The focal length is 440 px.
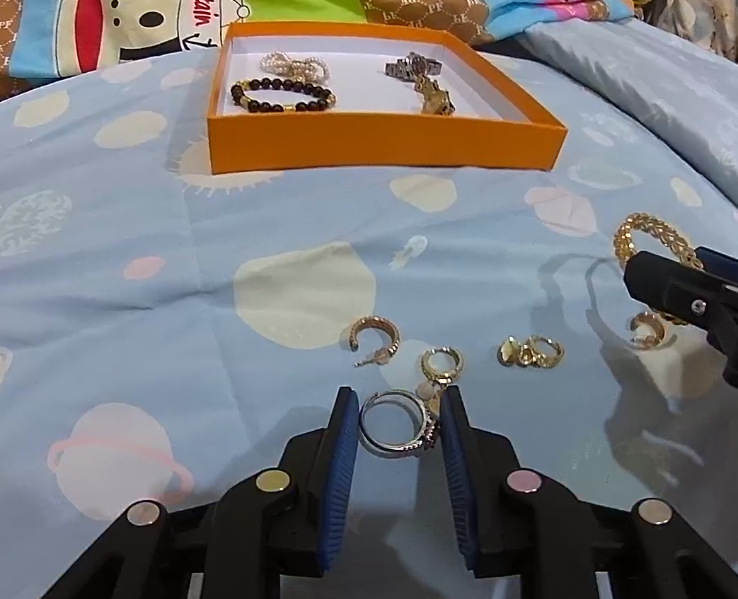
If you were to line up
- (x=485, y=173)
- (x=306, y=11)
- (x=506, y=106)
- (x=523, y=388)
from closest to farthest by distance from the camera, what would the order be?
1. (x=523, y=388)
2. (x=485, y=173)
3. (x=506, y=106)
4. (x=306, y=11)

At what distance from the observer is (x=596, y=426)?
140mm

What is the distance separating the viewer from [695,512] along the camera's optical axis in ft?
0.38

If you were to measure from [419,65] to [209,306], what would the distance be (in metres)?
0.28

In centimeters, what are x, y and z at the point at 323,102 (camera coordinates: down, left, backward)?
(-12.8, 3.1, -26.4)

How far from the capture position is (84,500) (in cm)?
10.3

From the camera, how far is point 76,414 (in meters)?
0.12

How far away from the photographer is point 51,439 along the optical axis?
0.11m

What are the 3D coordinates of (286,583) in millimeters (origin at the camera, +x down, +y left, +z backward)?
(78, 24, -100)

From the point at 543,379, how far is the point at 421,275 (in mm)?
64

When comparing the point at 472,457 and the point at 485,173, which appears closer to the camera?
the point at 472,457

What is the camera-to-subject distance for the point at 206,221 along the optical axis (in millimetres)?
185

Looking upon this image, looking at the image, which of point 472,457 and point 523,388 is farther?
point 523,388

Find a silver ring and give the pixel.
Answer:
[397, 424]

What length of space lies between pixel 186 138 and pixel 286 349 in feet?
0.52

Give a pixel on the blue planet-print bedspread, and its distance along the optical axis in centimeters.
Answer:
(113, 265), 16.2 centimeters

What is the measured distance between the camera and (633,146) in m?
0.31

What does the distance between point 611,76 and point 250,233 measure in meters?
0.41

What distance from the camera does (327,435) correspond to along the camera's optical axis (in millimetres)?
93
